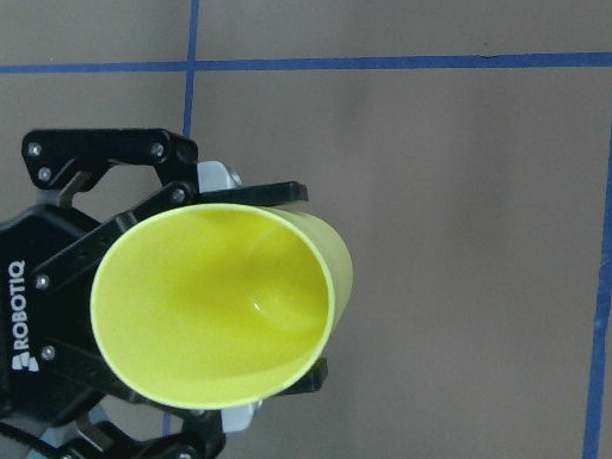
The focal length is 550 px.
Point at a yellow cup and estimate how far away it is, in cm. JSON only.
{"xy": [217, 303], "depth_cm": 21.9}
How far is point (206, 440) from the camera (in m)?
0.205
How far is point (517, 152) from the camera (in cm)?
41.4
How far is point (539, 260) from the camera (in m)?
0.405
